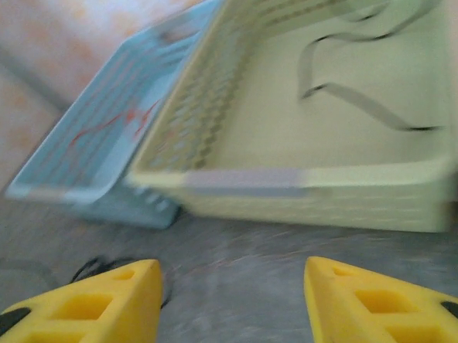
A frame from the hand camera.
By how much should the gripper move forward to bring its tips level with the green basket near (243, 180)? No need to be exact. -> That'd be 0.08 meters.
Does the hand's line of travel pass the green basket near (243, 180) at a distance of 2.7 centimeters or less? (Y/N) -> Y.
